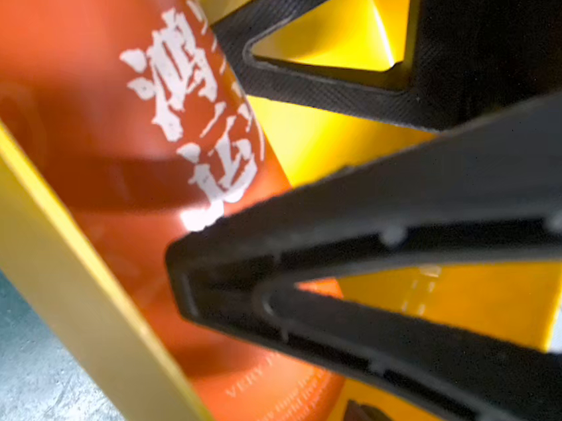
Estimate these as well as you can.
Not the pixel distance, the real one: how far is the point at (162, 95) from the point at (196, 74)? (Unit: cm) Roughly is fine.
1 centimeter.

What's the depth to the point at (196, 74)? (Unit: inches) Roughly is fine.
4 inches.

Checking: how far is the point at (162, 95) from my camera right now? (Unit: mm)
99 millimeters.

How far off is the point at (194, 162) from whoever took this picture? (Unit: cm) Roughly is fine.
11 centimeters.

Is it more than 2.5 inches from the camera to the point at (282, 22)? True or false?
True.

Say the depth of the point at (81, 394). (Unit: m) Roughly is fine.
0.25 meters.

